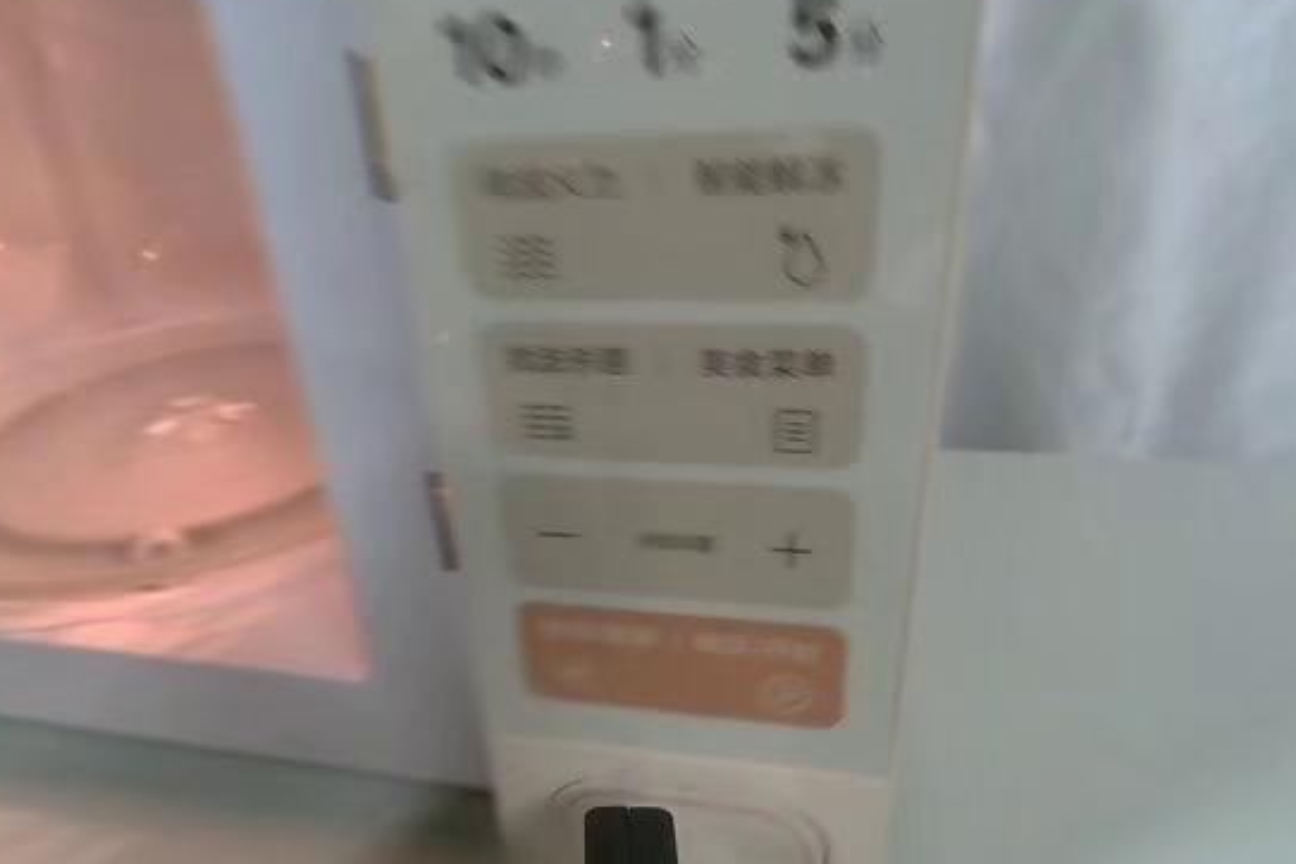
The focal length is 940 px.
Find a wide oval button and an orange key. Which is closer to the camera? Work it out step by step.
Wide oval button: pixel (745, 848), depth ~ 19.0 cm
Orange key: pixel (679, 664), depth ~ 16.8 cm
Compare the depths: 16.8 < 19.0
Closer to the camera: orange key
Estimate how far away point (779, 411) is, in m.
0.138
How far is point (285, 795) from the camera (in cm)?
26.3
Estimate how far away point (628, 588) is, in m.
0.162
